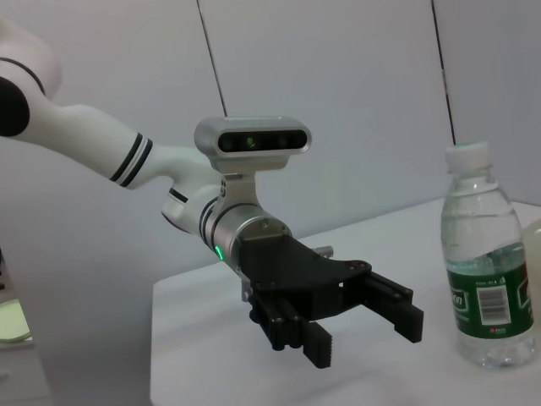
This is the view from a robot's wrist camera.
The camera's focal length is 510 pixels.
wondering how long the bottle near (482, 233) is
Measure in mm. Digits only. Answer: 175
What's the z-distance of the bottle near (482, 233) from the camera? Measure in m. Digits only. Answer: 0.386
